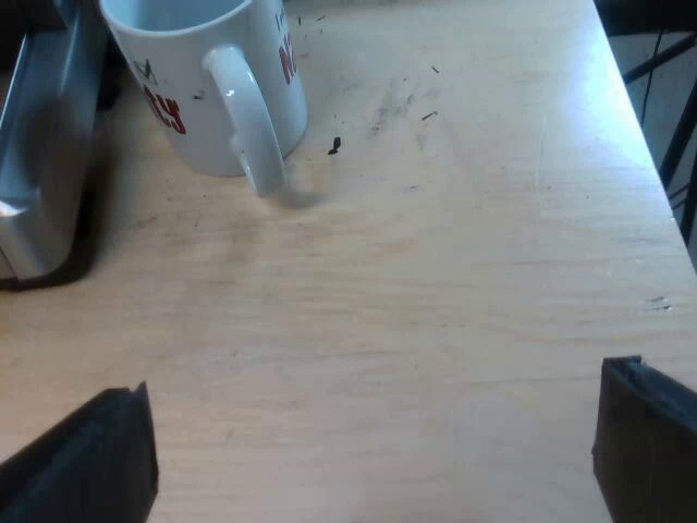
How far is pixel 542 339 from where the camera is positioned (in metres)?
0.294

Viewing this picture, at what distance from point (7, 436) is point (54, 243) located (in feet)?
0.297

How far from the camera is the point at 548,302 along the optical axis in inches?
11.94

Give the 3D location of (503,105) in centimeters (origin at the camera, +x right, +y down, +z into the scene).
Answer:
(8.0, -9.3, 37.0)

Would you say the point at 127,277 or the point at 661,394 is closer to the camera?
the point at 661,394

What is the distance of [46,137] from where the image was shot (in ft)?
1.064

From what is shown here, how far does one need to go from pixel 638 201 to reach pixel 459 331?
0.370 feet

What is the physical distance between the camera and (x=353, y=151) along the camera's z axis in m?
0.365

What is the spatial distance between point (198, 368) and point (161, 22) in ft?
0.568

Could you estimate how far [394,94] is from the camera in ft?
1.261

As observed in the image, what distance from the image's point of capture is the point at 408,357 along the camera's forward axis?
0.974 feet

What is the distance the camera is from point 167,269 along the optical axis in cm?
33.8

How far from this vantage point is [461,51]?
15.60 inches

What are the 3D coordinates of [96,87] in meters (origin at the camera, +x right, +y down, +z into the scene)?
(-0.148, -0.105, 0.379)

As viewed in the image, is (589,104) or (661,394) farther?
(589,104)

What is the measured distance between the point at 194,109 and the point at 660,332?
0.776 feet

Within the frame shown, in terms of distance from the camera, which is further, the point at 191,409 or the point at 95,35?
the point at 95,35

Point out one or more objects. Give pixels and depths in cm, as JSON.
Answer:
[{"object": "wooden table", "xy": [436, 283], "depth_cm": 31.5}, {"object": "white mug", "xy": [207, 82], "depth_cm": 30.8}, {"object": "machine", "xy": [38, 163], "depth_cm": 31.5}]
